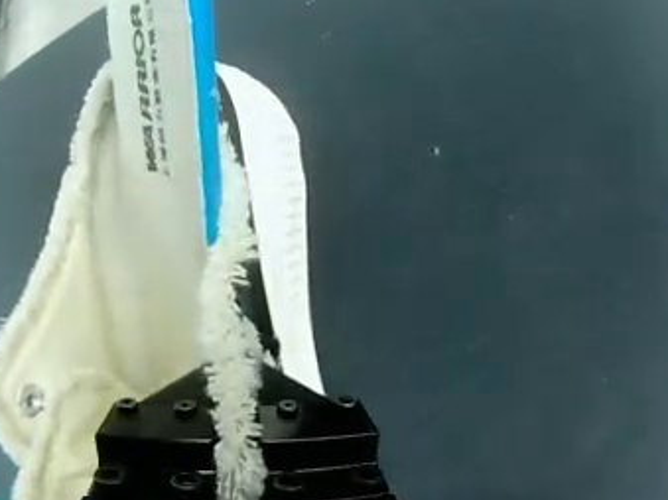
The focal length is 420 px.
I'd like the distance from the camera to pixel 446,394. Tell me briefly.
The camera is 156 mm from pixel 446,394.

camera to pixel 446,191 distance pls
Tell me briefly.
154 mm or so.

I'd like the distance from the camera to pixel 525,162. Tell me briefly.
I'd estimate 146 mm.

